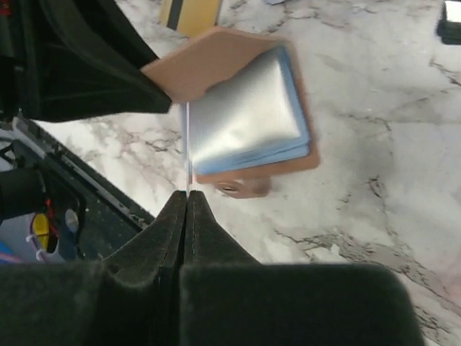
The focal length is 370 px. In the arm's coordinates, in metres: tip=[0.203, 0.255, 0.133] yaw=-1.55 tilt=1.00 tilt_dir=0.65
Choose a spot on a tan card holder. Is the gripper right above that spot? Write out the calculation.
Tan card holder: at (214, 56)
Spot straight below the gripper: (322, 161)
Gap right in the image ≈ -0.037 m
Gap up in the image ≈ 0.063 m
Image right, in the arm's axes = (cos(yaw), sin(yaw)) = (cos(-1.55), sin(-1.55)) = (0.021, -1.000)
Image up, in the arm's axes = (-sin(yaw), cos(yaw)) = (1.000, 0.021)
Move = gap right × image right + gap up × image up = -0.037 × (0.021, -1.000) + 0.063 × (1.000, 0.021) = (0.062, 0.038) m
Target = tip + move = (0.203, 0.255) + (0.062, 0.038) = (0.265, 0.293) m
Distance to move = √(0.062² + 0.038²) = 0.073 m
Lined up (within 0.02 m)? 0.073 ≥ 0.02, so no
